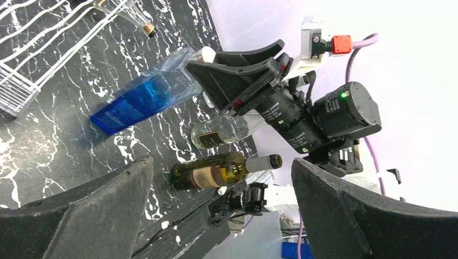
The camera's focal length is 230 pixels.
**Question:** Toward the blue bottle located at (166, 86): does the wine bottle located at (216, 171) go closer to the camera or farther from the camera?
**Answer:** closer

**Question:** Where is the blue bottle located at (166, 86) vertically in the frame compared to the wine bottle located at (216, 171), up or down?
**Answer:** up

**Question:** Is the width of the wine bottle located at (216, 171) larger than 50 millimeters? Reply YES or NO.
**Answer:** YES

